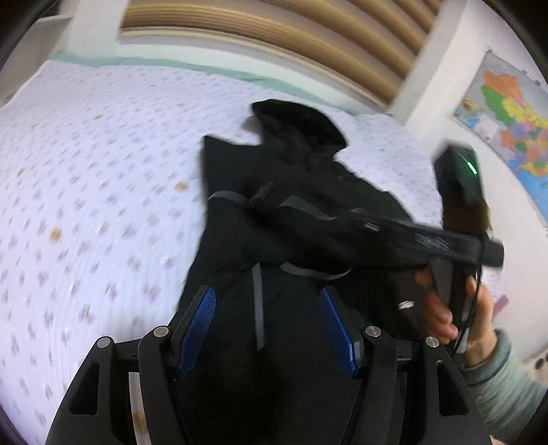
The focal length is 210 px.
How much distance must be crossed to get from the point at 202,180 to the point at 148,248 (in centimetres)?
14.0

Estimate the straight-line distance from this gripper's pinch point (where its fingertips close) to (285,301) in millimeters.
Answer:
93

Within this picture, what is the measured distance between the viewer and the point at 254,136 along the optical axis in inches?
17.30

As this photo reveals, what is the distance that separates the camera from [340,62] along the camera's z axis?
0.67 metres

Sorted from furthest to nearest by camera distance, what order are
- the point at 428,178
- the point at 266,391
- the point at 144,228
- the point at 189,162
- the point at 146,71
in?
1. the point at 428,178
2. the point at 146,71
3. the point at 189,162
4. the point at 144,228
5. the point at 266,391

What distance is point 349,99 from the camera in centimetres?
84.6

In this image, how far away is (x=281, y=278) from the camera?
231 mm

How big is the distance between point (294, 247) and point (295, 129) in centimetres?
37.7

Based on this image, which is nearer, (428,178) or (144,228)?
(144,228)

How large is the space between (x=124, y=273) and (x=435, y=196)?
86.0 centimetres

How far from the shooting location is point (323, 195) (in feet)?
1.13

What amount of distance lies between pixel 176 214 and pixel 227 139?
0.721ft

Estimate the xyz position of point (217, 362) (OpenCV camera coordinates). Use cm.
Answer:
(-4.6, 11.2, 15.4)

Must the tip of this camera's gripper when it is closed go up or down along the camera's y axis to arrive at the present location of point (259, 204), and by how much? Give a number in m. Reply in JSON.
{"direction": "up", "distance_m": 0.070}

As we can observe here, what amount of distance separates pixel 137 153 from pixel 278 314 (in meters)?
0.32

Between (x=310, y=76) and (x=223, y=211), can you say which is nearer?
(x=223, y=211)

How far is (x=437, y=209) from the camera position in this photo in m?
0.55

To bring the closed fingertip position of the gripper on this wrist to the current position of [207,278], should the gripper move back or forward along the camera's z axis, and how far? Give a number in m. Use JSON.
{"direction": "forward", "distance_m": 0.067}

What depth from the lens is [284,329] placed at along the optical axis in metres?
0.19

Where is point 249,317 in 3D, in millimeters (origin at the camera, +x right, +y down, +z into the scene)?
(-20, 82, 191)

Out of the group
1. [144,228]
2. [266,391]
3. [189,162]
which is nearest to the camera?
[266,391]

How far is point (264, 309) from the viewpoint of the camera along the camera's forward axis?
0.20m

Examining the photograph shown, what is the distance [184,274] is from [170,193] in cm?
12.1

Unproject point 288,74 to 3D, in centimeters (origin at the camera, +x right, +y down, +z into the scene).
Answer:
(7.7, -68.0, 71.9)

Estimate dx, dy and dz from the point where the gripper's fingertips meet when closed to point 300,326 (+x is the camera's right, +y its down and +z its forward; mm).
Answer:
(30, 60, 68)

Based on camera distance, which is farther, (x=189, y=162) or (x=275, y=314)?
(x=189, y=162)

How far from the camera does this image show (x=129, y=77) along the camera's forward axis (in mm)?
400
